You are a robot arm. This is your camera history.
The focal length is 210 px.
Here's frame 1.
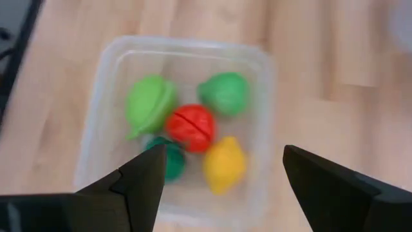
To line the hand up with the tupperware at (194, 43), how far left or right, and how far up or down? 0.9 inches left / 2.0 inches up
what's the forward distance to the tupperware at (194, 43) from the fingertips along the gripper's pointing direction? ~5.1 inches
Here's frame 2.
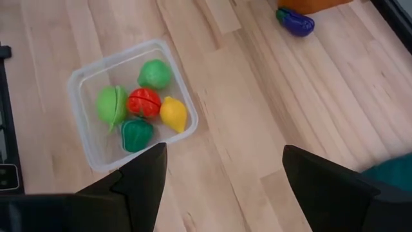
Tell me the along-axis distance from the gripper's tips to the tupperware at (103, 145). ~9.1 inches
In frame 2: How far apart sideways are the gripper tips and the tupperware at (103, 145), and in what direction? 7.5 inches left
